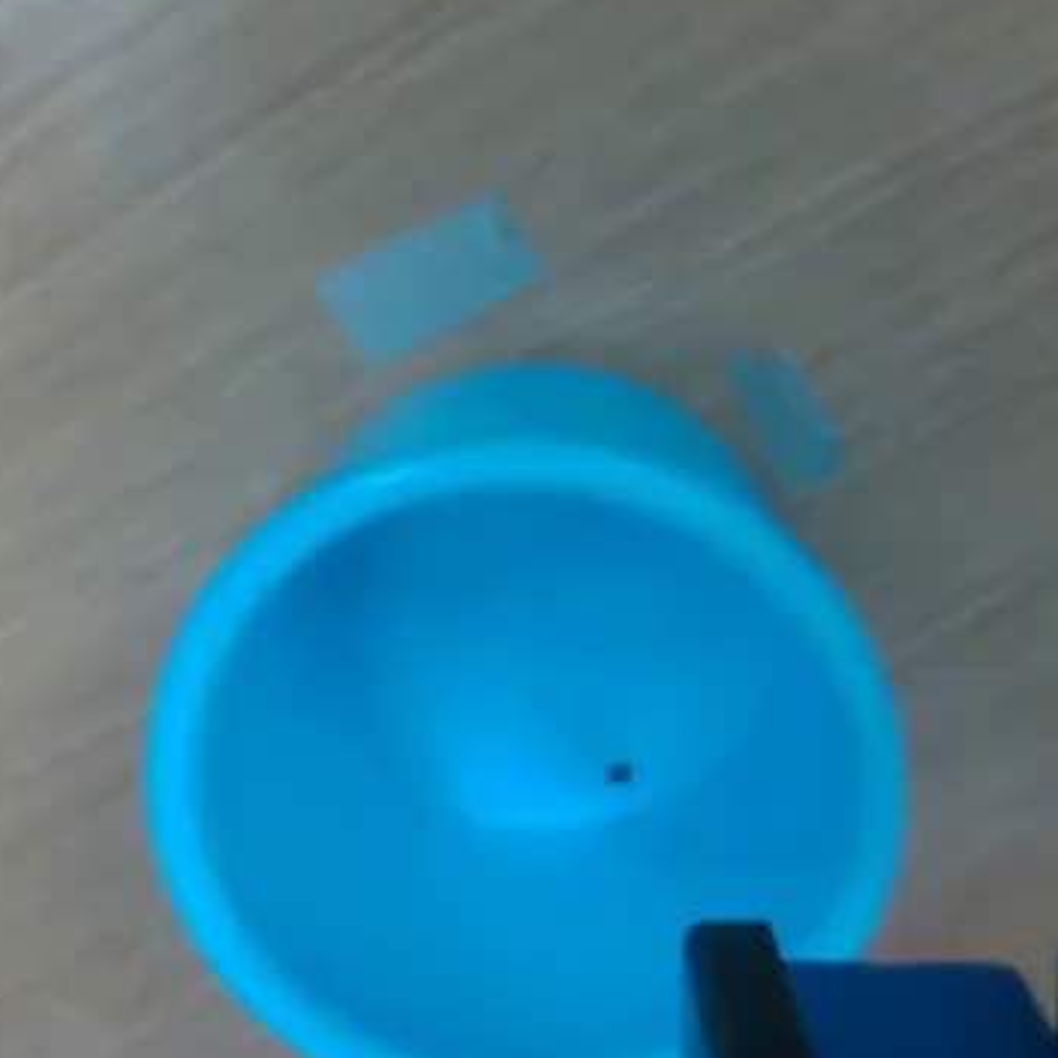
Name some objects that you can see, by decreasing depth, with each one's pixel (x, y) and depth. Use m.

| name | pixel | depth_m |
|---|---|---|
| blue tape piece | [801, 440] | 0.304 |
| blue tape piece | [431, 281] | 0.298 |

